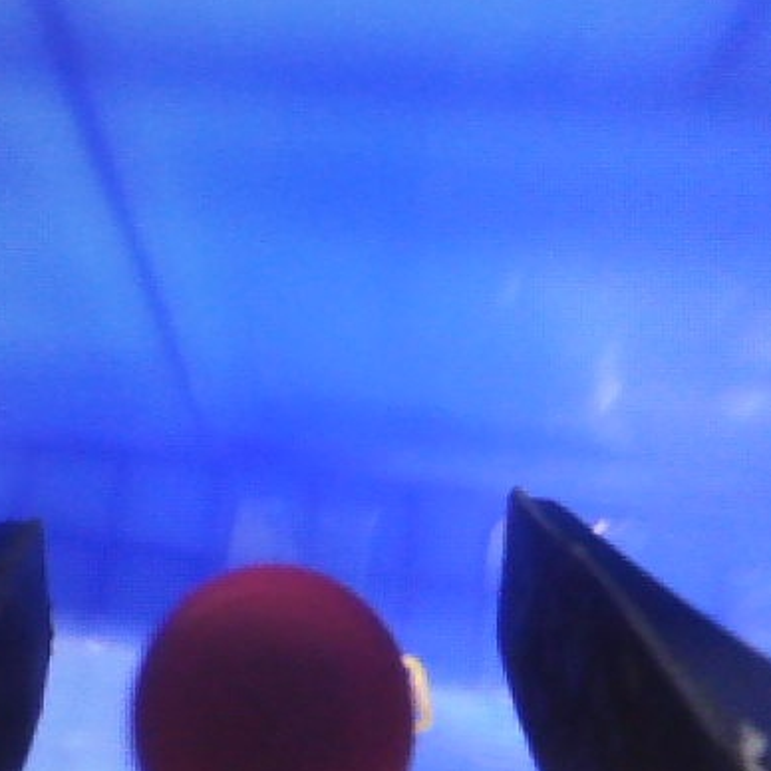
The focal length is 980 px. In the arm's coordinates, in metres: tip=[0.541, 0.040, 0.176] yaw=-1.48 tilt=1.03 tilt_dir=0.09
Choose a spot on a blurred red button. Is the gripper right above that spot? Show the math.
Blurred red button: at (265, 692)
Where the gripper would land: (280, 676)
Offset right in the picture ~ -0.002 m
Offset up in the picture ~ -0.003 m
Picture right, in the arm's axes = (cos(yaw), sin(yaw)) = (cos(-1.48), sin(-1.48)) = (0.091, -0.996)
Picture up, in the arm's axes = (-sin(yaw), cos(yaw)) = (0.996, 0.091)
Move = offset right * picture right + offset up * picture up = -0.002 * (0.091, -0.996) + (-0.003) * (0.996, 0.091) = (-0.003, 0.002) m
Target = tip + move = (0.541, 0.040) + (-0.003, 0.002) = (0.538, 0.042) m
Length of the move = sqrt((-0.003)**2 + 0.002**2) = 0.004 m
Lined up (within 0.02 m)? 0.004 < 0.02, so yes
